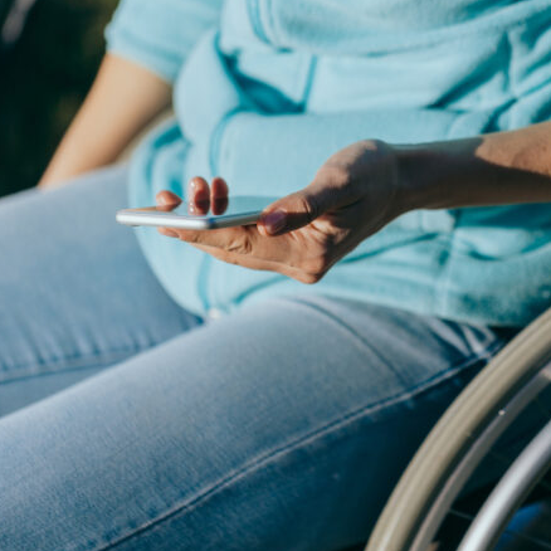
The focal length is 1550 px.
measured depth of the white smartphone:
1.1 m.
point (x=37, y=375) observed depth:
1.5 m.
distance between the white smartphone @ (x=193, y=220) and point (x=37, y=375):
0.5 m.
